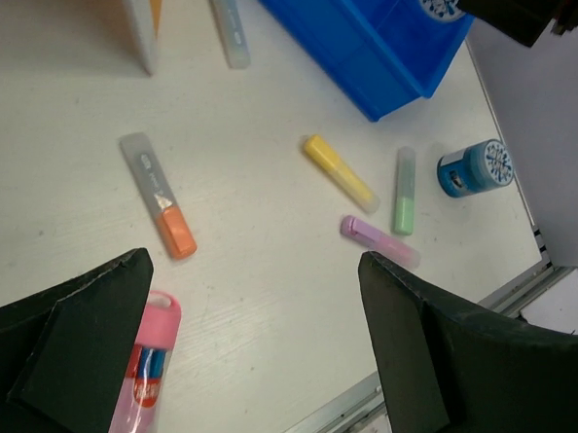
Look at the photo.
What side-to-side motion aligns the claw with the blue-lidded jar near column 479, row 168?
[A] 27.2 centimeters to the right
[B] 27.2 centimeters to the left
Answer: [A]
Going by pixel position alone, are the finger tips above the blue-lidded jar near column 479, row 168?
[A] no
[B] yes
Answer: [A]
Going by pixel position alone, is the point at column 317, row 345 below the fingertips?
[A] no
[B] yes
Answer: [B]
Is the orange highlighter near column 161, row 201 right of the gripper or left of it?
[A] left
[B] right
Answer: [A]
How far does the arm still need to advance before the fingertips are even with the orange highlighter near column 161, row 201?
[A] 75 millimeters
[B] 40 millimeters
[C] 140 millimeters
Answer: [C]
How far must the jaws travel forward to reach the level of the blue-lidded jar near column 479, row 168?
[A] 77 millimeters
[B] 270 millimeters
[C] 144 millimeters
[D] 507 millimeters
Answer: [B]
